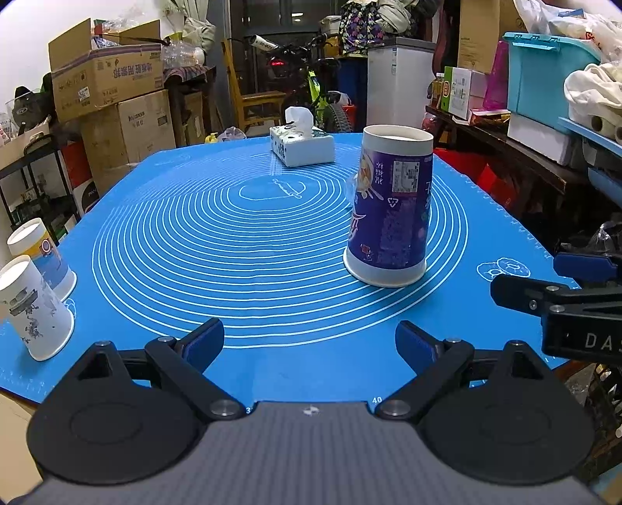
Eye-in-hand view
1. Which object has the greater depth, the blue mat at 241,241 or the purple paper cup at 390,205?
The blue mat
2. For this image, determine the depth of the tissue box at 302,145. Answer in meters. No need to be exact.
Around 0.46 m
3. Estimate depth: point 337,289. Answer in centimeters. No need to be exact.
Around 24 cm
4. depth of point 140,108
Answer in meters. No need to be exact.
Around 0.90 m
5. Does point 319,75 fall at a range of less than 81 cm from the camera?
No
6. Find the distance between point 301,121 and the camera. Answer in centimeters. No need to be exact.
Around 47 cm
